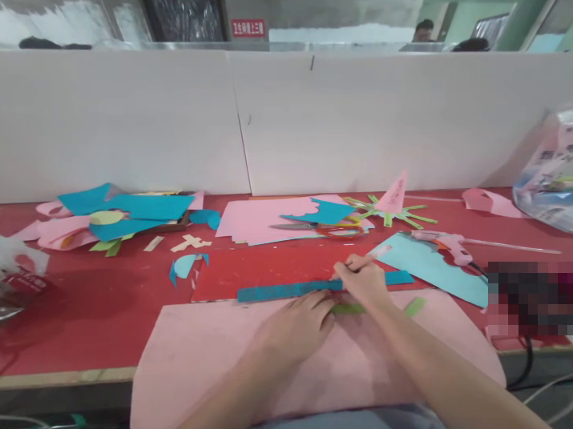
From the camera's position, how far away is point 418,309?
14.36 inches

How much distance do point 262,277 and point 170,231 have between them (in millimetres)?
289

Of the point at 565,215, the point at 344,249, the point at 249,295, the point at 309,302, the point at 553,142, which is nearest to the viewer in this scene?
the point at 309,302

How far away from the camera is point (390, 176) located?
0.740 meters

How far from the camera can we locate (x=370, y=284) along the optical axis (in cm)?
35.2

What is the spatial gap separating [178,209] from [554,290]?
0.755 meters

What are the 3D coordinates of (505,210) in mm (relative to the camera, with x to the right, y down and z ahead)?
(564, -13, 646)

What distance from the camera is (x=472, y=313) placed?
13.83 inches

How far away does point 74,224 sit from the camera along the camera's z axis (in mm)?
566

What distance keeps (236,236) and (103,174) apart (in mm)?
482

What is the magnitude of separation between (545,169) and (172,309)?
3.133ft

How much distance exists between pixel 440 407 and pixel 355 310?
0.162 m

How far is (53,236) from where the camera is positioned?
53.6 centimetres

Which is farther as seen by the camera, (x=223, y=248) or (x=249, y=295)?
(x=223, y=248)

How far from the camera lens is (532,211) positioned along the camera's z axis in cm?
64.7

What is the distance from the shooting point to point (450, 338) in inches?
12.61

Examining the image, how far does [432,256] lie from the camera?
48.3 cm

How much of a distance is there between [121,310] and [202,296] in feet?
0.407

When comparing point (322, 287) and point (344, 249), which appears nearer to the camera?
point (322, 287)

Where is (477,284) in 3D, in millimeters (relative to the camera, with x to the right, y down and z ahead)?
(326, 158, 407)

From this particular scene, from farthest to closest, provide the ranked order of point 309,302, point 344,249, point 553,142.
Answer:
point 553,142 → point 344,249 → point 309,302

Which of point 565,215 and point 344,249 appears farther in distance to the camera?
point 565,215

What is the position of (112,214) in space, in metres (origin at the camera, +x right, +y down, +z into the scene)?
(-0.412, 0.003, 0.612)
